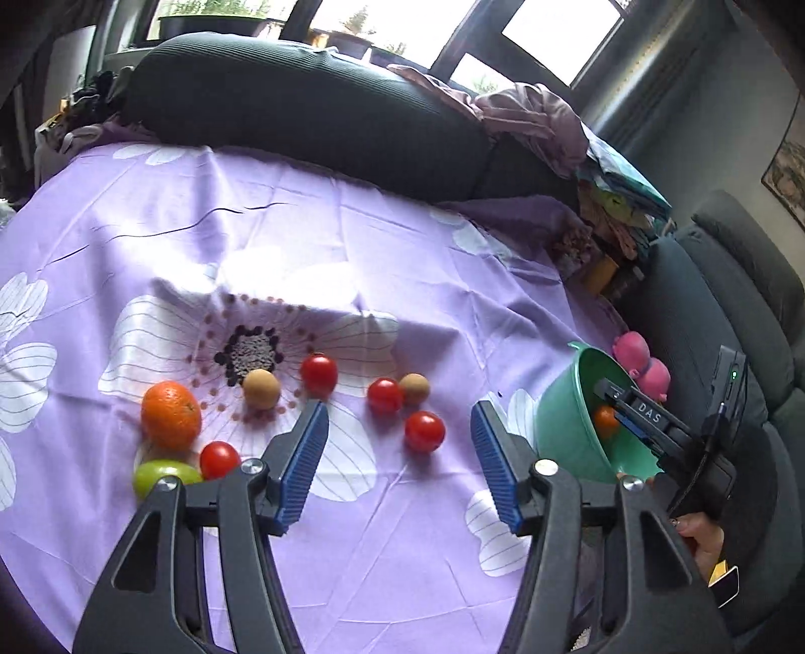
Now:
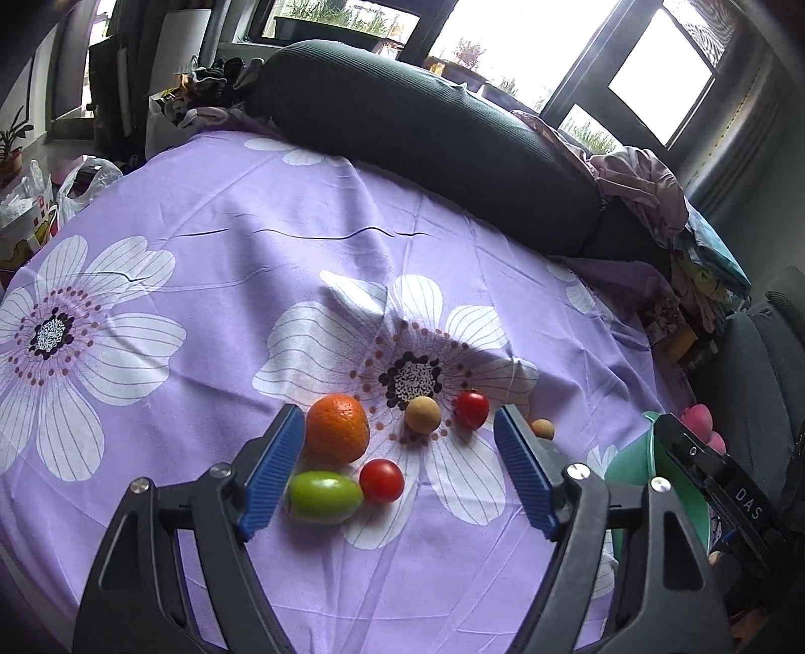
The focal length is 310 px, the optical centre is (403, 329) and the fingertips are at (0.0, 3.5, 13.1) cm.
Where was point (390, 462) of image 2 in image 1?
[225, 443]
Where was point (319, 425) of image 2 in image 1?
[144, 414]
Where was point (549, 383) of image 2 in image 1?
[415, 332]
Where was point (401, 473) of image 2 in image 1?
[239, 453]
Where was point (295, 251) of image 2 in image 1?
[141, 250]
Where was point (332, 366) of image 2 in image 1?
[169, 355]
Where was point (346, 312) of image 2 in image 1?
[176, 298]
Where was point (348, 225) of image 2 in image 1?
[199, 212]
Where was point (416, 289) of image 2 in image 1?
[255, 260]
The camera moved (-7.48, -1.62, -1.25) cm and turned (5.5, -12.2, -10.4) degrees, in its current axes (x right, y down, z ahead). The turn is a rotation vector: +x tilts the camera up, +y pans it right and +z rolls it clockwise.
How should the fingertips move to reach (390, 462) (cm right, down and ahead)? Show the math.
Match in image 1: (225, 443)
Lens distortion: too large to triangulate
Depth by eye ≈ 17.5 cm
Right of the camera ≈ -0.8 cm
Down from the camera ≈ 8.0 cm
Offset = (right, down, depth) − fingertips = (-0.8, 8.0, 17.5) − (0.0, 3.5, 13.1) = (-0.8, 4.5, 4.4) cm
Between the fingers? no
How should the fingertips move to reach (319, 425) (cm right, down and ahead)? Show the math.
Match in image 1: (144, 414)
Lens distortion: too large to triangulate
Depth by eye ≈ 15.7 cm
Right of the camera ≈ -4.5 cm
Down from the camera ≈ 5.2 cm
Offset = (right, down, depth) − fingertips = (-4.5, 5.2, 15.7) − (0.0, 3.5, 13.1) = (-4.5, 1.7, 2.6) cm
Between the fingers? no
